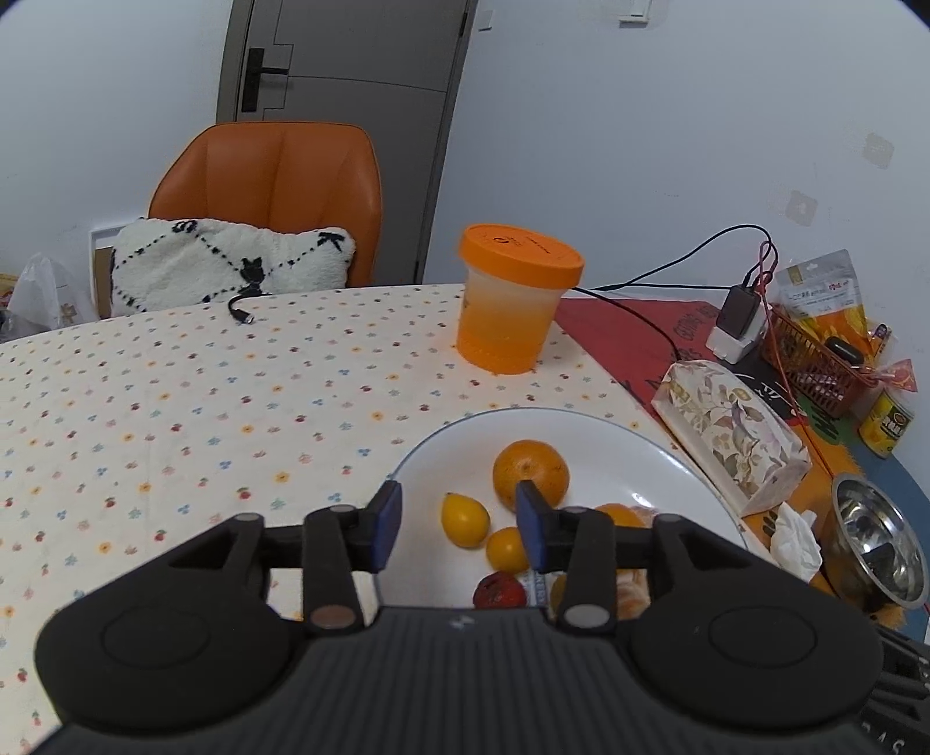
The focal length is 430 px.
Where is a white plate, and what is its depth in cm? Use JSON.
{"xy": [615, 465], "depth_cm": 25.8}
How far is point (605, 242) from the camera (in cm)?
96.4
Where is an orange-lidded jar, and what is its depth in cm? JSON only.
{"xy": [521, 271], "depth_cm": 30.4}
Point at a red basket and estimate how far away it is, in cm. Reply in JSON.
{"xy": [815, 370], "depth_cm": 47.0}
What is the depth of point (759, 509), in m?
0.27
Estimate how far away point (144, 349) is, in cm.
29.6
